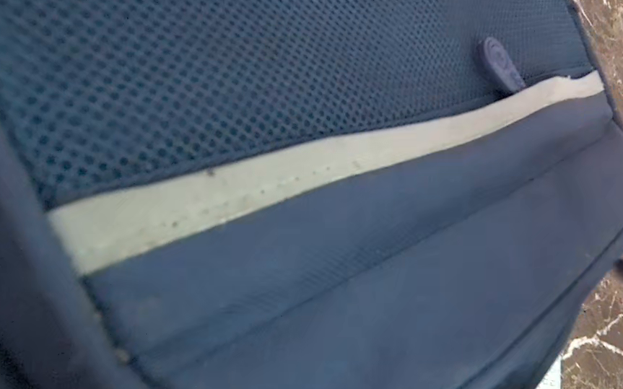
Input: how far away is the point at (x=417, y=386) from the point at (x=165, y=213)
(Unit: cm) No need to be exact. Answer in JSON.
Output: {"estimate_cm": 5}
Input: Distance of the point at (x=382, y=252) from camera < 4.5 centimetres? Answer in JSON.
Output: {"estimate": false}
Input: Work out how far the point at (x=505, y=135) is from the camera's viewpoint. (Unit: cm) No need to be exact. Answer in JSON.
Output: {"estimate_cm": 14}
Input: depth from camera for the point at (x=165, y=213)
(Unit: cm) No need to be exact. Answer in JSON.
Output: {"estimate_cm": 8}
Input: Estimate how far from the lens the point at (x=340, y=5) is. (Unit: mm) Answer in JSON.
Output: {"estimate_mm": 120}
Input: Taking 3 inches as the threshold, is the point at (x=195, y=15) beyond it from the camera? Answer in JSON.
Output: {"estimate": true}
